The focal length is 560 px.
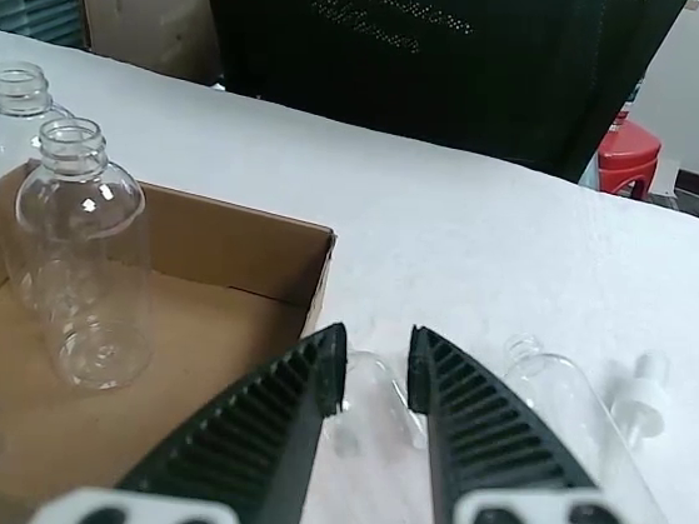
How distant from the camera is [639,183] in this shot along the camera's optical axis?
4.915ft

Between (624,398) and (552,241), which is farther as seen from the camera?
(552,241)

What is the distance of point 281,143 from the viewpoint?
42.6 centimetres

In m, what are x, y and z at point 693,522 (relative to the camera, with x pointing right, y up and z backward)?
(0.151, -0.114, -0.241)

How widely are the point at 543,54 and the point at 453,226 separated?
0.25m

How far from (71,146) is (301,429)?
14.2 centimetres

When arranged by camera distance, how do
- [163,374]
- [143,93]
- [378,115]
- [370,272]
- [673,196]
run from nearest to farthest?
[163,374]
[370,272]
[143,93]
[378,115]
[673,196]

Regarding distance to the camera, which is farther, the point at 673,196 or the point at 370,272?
the point at 673,196

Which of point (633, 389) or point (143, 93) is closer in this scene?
point (633, 389)

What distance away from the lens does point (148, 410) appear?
0.24m

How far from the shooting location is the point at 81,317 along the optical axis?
9.09 inches

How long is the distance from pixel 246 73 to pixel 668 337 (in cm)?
51.4

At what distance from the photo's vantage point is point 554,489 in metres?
0.08

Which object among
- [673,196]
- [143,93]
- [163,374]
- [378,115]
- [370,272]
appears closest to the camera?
[163,374]

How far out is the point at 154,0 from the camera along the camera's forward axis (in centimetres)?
138.1

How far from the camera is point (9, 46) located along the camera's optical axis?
468mm

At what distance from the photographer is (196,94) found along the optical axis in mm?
459

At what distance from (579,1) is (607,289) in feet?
0.87

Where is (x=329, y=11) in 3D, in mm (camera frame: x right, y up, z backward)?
(-19, 240, -541)

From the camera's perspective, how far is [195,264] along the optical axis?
0.29 meters

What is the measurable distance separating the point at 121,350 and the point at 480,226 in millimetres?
241

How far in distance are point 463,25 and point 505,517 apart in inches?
19.92

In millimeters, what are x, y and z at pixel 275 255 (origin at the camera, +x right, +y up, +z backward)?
(-36, 3, -277)
